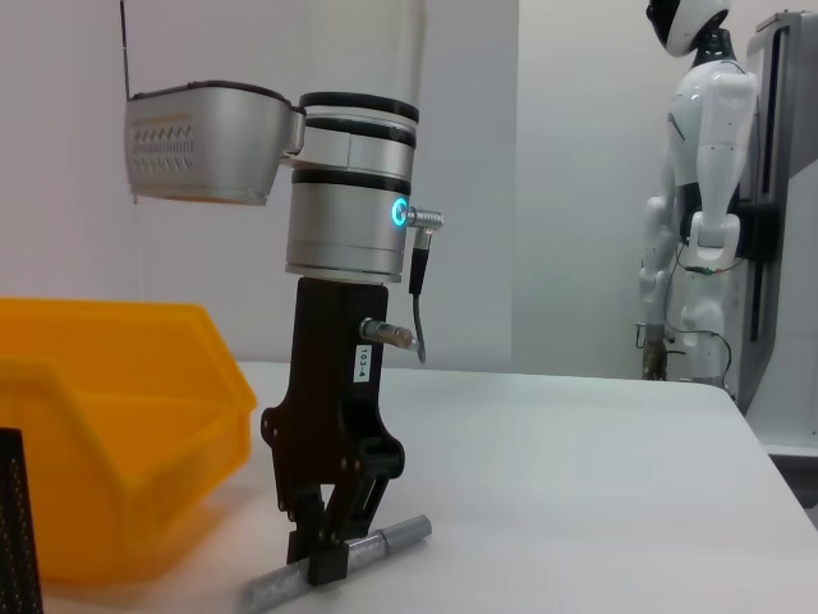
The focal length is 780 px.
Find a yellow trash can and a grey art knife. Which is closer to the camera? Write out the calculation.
Yellow trash can: at (116, 436), depth ≈ 48.8 cm
Grey art knife: at (390, 539), depth ≈ 41.3 cm
Compare the depths: 41.3 < 48.8
Closer: grey art knife
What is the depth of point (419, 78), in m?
0.744
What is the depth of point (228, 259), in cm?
80.4
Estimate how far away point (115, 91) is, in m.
0.781
